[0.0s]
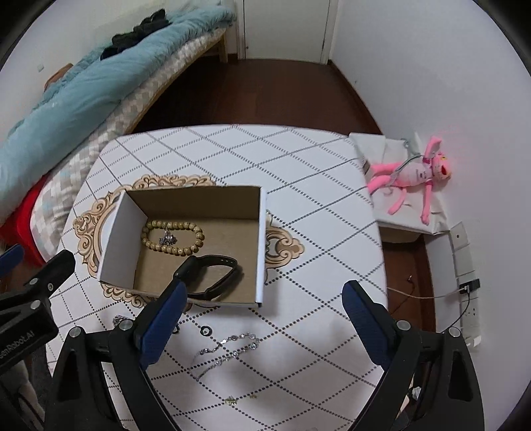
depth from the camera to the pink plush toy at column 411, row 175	0.561 meters
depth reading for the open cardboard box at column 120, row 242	0.200 meters
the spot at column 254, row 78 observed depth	1.321 meters
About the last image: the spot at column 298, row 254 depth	0.251 meters
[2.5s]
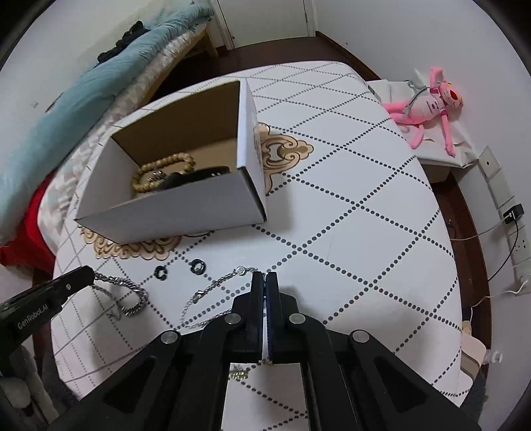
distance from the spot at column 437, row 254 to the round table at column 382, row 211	0.065 meters
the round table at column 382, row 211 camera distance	0.151 meters
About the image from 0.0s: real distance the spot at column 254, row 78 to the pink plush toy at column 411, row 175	1.382 meters
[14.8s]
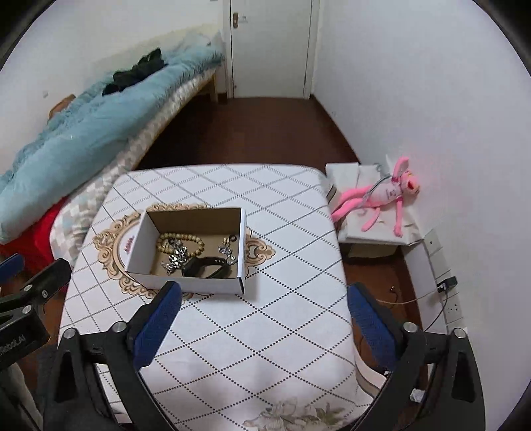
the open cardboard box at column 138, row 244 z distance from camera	0.283 meters
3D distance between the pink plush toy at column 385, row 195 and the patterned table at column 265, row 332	0.691 meters
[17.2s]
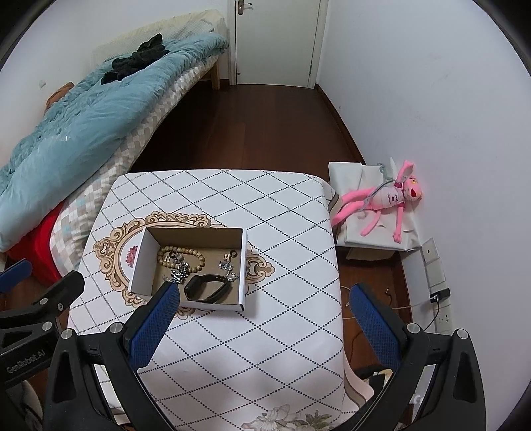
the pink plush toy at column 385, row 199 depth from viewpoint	0.692 meters
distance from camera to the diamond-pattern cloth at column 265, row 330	0.297 meters
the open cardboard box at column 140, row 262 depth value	0.289 meters
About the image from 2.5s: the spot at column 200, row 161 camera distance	0.212 meters
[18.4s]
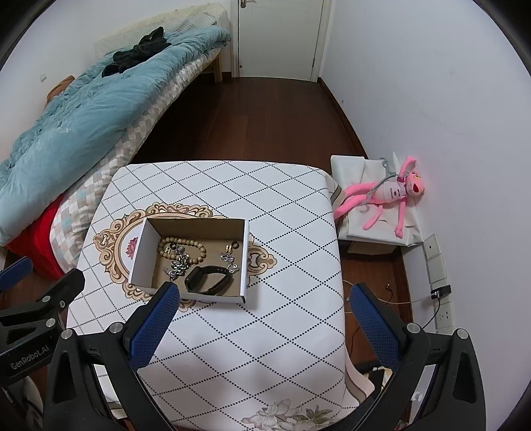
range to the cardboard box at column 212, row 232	0.342 meters
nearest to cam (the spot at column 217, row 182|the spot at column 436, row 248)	The spot at column 217, row 182
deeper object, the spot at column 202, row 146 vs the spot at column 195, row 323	The spot at column 202, row 146
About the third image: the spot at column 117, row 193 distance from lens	0.437 meters
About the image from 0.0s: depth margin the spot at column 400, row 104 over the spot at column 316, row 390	0.524 meters
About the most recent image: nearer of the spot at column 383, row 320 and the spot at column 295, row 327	The spot at column 383, row 320
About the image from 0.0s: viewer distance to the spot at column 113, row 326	0.196 meters
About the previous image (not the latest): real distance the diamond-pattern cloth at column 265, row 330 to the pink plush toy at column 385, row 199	0.671 meters
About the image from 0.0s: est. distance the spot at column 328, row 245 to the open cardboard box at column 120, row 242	0.262 meters
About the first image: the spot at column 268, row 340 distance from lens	0.205 meters
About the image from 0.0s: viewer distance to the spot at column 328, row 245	0.257 meters
